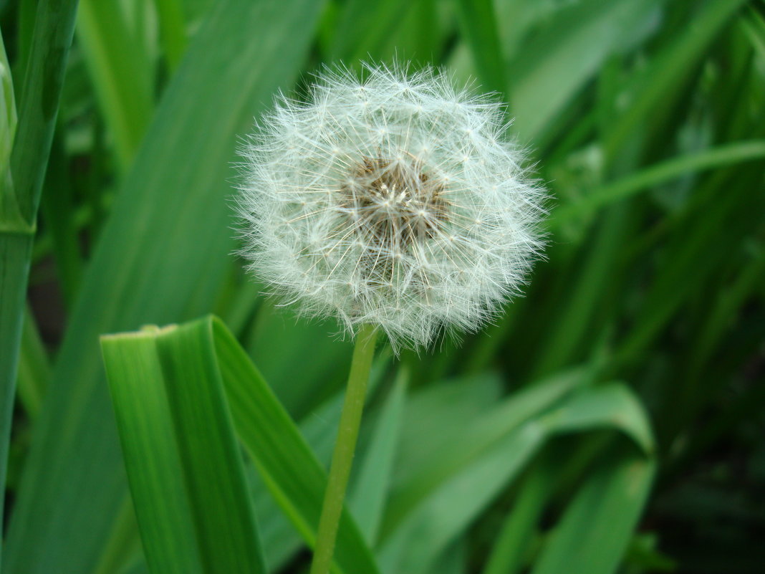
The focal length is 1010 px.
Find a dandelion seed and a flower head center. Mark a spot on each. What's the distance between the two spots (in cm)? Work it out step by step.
Dandelion seed: at (390, 205), depth ≈ 14.0 cm
Flower head center: at (393, 203), depth ≈ 14.1 cm
Gap in the image plane ≈ 0.0 cm
Depth gap = 14.1 - 14.0 = 0.1 cm
Straight-line distance = √(gap in the image plane² + depth gap²) = √(0.0² + 0.1²) = 0.1 cm
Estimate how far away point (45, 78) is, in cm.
13.9
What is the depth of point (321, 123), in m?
0.16
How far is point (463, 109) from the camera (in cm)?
16.4
